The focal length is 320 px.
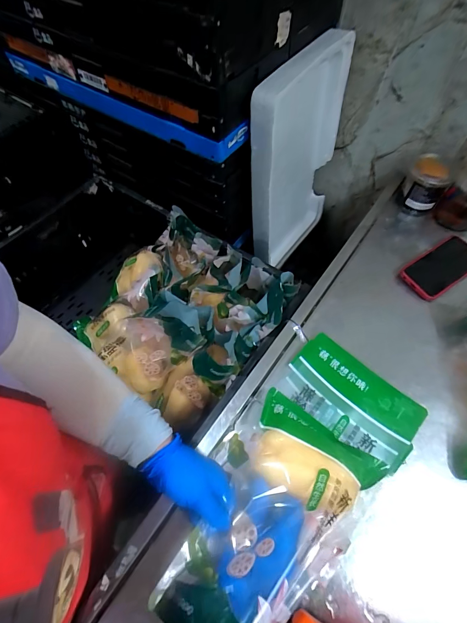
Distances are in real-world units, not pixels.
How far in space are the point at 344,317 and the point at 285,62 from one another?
1.530ft

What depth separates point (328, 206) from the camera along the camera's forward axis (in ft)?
3.18

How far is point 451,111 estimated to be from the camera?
0.65 metres

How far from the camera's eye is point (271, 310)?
56.8 cm

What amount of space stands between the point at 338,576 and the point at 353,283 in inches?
17.61

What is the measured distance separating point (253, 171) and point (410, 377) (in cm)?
47.0

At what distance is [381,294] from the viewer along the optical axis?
598mm

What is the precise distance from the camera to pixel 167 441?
36.1 cm

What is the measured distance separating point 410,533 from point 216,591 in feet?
0.91

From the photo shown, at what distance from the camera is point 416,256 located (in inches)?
25.29

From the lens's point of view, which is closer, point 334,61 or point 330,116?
point 334,61

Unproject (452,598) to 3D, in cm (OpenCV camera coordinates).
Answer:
(27.0, 35.3, 39.0)

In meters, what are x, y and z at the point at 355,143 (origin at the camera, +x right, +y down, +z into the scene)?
(0.313, -0.432, 0.818)

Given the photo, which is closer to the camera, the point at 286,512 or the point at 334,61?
the point at 286,512

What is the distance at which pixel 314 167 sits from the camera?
857 millimetres

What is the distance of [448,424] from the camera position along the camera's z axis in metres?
0.49

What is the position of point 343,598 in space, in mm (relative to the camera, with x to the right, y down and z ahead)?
(132, 345, 382)

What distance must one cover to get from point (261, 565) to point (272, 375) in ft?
0.84

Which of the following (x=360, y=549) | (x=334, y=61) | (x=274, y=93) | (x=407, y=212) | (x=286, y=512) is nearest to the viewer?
(x=286, y=512)

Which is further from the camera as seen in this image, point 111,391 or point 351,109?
point 351,109

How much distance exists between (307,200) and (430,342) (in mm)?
574

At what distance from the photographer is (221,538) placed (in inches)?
13.96

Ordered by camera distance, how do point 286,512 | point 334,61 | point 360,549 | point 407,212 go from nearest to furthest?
point 286,512
point 360,549
point 334,61
point 407,212
